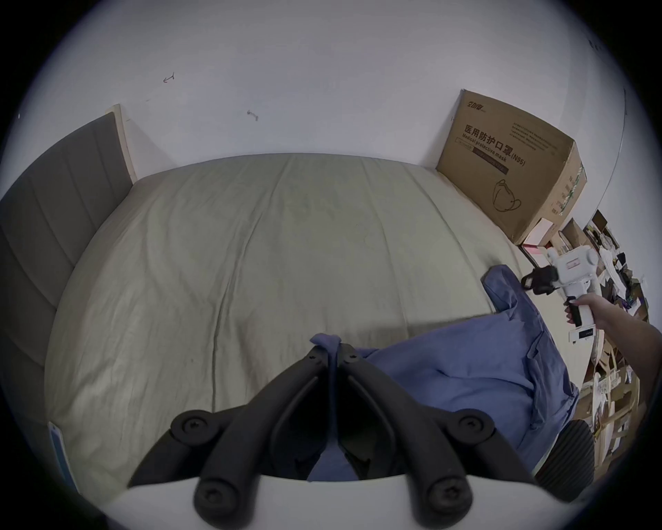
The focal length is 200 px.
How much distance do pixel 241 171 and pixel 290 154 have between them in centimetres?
22.9

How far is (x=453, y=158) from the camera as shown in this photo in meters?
0.775

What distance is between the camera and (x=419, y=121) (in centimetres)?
69.0

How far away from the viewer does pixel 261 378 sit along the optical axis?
20.2cm

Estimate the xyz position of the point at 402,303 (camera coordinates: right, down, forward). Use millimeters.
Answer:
(114, 61, 300)

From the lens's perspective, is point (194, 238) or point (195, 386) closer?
point (195, 386)

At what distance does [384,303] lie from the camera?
297 millimetres

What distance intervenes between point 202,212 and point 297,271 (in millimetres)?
296

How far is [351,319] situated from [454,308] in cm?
19.7

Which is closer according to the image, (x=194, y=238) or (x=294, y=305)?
(x=294, y=305)

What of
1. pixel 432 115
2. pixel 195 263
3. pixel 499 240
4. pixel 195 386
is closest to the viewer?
pixel 195 386

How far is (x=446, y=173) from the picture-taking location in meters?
0.843

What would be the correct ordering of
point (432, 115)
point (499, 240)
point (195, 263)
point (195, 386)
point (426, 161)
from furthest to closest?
point (426, 161) > point (432, 115) > point (499, 240) > point (195, 263) > point (195, 386)

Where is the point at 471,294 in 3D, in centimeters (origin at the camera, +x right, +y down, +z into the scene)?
(28.7, 5.8, 33.4)

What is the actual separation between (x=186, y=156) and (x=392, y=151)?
36.07 inches

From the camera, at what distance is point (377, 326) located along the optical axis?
26.8 centimetres

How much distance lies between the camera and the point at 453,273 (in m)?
0.365

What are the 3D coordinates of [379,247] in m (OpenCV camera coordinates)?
(0.095, -0.038, 0.382)

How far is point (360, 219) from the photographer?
436mm

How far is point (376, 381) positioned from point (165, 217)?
554 mm

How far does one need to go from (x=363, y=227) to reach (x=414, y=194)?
12.13 inches

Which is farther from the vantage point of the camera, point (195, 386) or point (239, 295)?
point (239, 295)

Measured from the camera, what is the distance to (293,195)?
0.471 metres
